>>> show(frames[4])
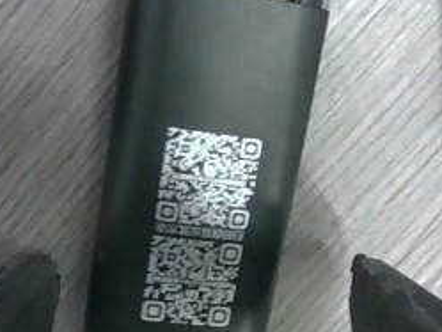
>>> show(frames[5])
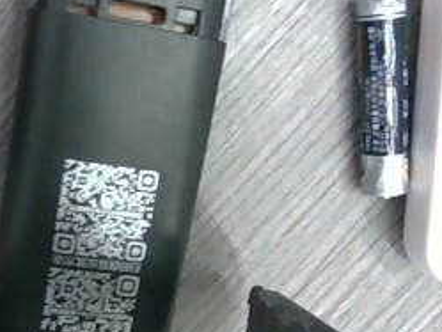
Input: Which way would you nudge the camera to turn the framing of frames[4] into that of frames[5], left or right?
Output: right
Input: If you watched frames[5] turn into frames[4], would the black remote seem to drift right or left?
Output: right
